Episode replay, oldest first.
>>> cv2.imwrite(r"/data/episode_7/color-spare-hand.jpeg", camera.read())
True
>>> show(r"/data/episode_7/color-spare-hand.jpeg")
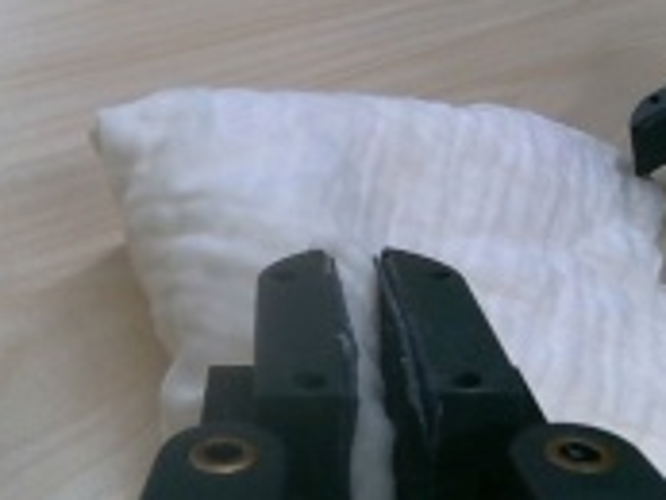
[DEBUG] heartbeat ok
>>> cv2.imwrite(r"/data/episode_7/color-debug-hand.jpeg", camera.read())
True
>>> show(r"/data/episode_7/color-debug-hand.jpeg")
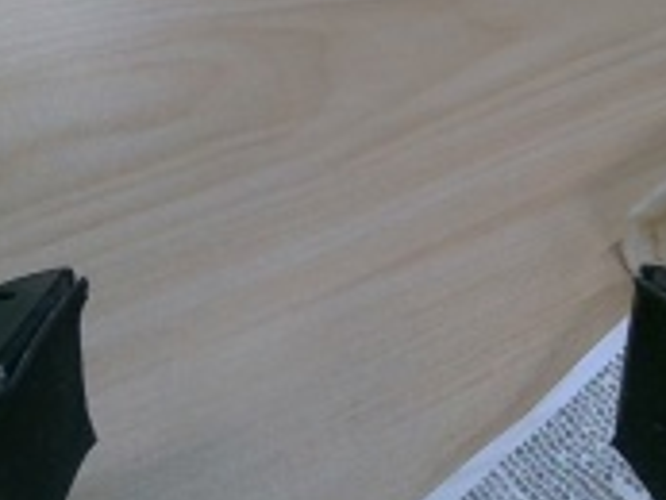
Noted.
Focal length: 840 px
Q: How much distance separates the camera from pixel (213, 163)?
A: 17.2 cm
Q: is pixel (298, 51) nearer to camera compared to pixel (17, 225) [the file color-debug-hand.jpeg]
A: no
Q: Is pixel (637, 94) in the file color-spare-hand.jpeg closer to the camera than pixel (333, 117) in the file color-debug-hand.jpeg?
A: no
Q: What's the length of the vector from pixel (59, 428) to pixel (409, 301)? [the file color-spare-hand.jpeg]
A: 8.7 cm
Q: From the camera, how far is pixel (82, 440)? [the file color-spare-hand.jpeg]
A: 15.4 cm
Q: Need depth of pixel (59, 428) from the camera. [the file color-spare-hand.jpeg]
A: 15.4 cm
